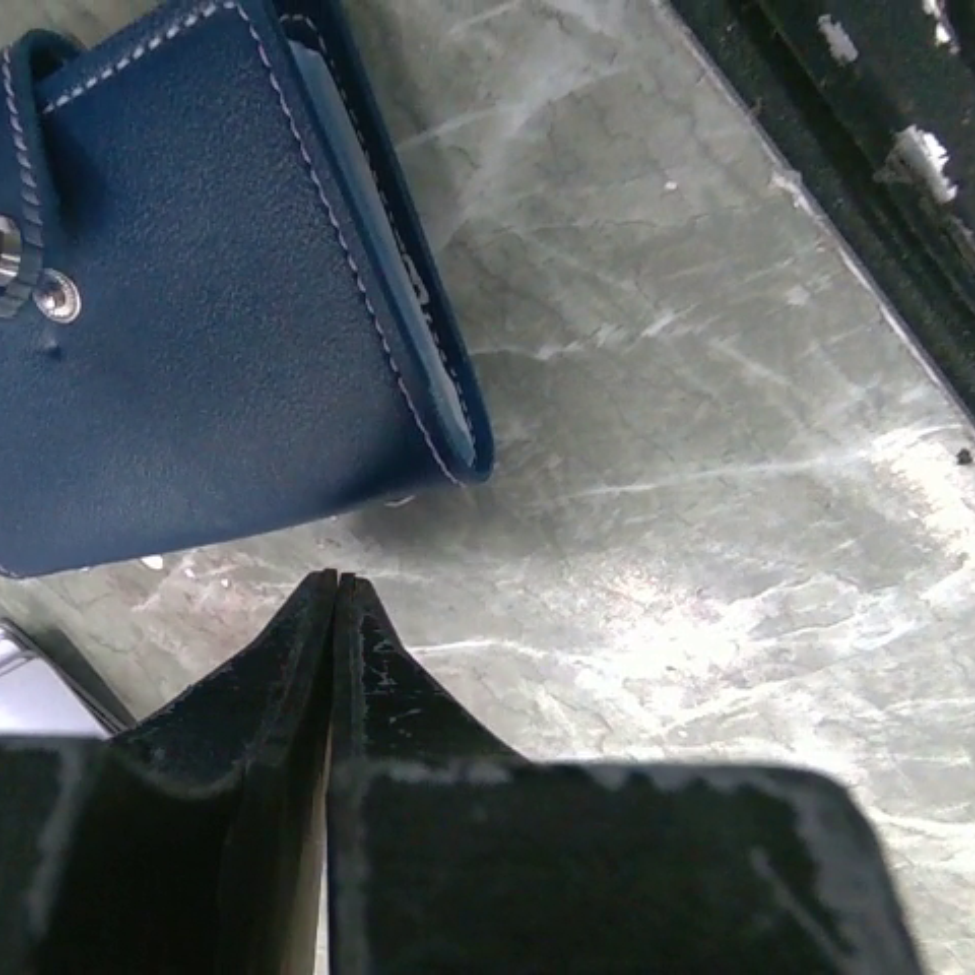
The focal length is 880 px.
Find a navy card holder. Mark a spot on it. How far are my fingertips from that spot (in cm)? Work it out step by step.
Where the fingertips would meet: at (339, 595), depth ≈ 14.9 cm
Navy card holder: at (177, 380), depth ≈ 13.6 cm
Forward = object depth - fingertip depth = 13.6 - 14.9 = -1.3 cm
Right of the fingertips ≈ -2.5 cm
Down from the fingertips ≈ -3.5 cm
Straight-line distance = √(forward² + right² + down²) = √((-1.3)² + (-2.5)² + (-3.5)²) = 4.5 cm
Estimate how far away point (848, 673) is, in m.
0.14
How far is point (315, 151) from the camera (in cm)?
11.2
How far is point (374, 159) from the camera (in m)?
0.12
